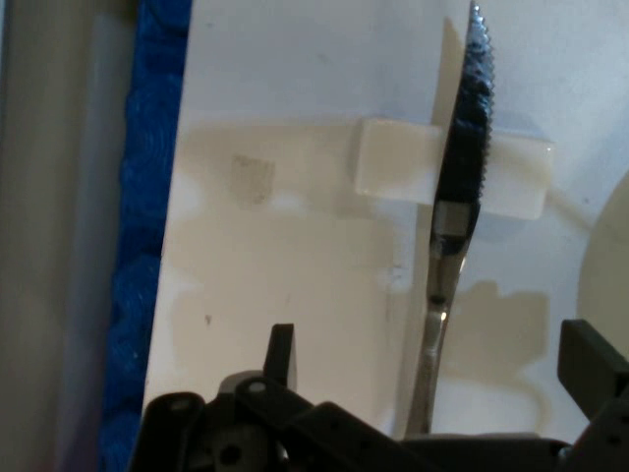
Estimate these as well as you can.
### Of the surface at (380, 277) and the surface at (190, 427), which is a longer way from the camera?
The surface at (380, 277)

### does the small white block located at (394, 173) exceed 20 cm in distance from the camera
Yes

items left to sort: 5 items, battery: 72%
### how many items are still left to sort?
there are 5 items left to sort.

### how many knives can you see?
there's one knife.

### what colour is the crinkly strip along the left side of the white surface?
it's blue.

### Depth of the knife located at (454, 247) from the viewer?
Approximately 24.7 cm

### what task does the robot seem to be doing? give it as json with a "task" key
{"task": "picking up or placing a knife"}

### Measure how far the surface at (354, 29) and the small white block located at (394, 173) are from each other.
Approximately 6.2 cm

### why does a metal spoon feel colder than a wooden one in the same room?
metal conducts heat away from your hand faster than wood does.

